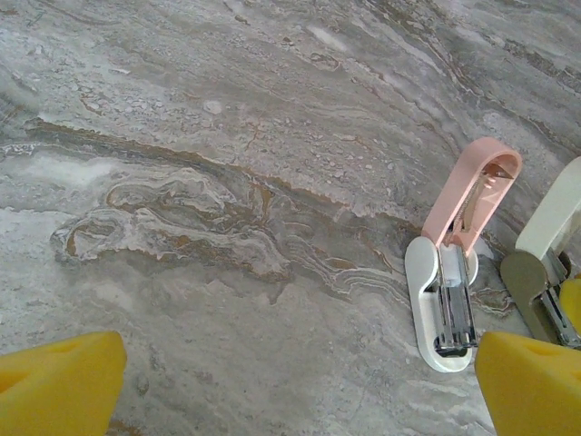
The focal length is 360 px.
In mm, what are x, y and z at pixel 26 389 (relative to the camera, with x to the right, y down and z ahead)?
(-48, 30, 63)

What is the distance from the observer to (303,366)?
159 millimetres

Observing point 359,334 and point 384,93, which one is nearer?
point 359,334

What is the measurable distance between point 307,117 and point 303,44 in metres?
0.068

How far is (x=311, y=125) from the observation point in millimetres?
222

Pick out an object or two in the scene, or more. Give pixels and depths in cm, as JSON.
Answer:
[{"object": "bare counter", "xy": [227, 182], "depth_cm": 18.8}]

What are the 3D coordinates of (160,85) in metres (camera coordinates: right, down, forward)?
(-0.077, -0.075, 0.201)

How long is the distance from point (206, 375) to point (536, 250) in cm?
18.7

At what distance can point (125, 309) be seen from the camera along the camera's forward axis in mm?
148

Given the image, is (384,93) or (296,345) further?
(384,93)

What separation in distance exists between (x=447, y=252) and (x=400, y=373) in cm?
6.5

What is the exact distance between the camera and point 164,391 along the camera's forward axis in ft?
0.458

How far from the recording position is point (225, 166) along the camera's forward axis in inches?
7.53

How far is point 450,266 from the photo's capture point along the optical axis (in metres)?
0.181

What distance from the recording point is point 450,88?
28.1 centimetres

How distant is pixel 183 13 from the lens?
0.231 m

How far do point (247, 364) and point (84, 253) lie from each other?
0.085 metres
